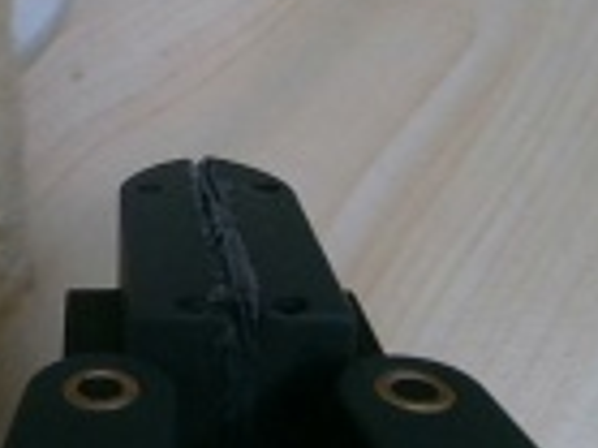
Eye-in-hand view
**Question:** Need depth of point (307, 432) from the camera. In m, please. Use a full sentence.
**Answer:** The camera sees point (307, 432) at a depth of 0.081 metres.

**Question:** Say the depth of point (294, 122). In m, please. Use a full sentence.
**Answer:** Along the camera's viewing axis, point (294, 122) is 0.153 metres out.

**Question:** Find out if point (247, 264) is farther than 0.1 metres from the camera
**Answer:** Nope.

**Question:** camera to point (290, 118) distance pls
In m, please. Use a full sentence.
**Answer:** From the viewpoint of this photo, point (290, 118) is 0.153 metres away.

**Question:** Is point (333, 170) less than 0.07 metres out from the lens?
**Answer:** Nope.

